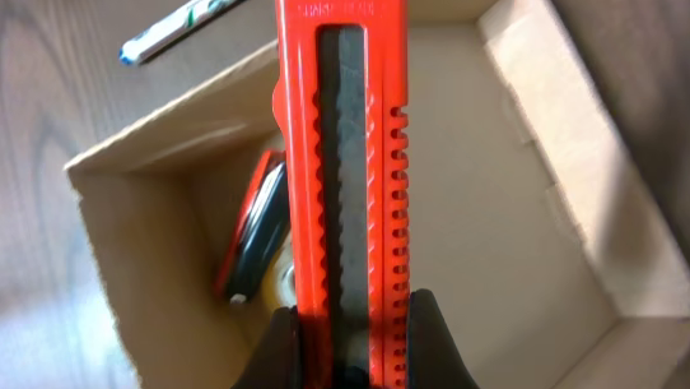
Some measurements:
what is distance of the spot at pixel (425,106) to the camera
approximately 8.2 inches
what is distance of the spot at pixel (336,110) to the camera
approximately 2.9 inches
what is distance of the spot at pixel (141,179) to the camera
approximately 10.2 inches
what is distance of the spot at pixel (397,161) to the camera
approximately 2.8 inches
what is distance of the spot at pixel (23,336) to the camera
approximately 13.8 inches
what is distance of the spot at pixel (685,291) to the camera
approximately 8.2 inches
